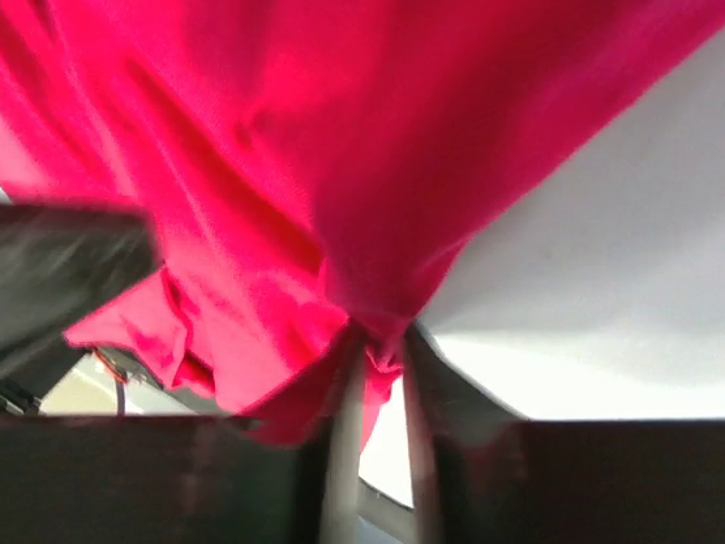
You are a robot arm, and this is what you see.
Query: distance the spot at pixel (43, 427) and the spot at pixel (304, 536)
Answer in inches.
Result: 1.3 inches.
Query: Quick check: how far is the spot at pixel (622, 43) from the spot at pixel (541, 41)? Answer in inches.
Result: 0.5 inches.
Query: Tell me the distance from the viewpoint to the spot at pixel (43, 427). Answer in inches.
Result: 1.4 inches.
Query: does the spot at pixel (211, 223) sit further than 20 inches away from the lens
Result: No.
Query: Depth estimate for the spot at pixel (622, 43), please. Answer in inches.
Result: 3.1 inches.
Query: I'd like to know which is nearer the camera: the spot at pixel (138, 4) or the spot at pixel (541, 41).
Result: The spot at pixel (541, 41).
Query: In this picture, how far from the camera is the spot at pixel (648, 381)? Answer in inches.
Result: 4.8 inches.
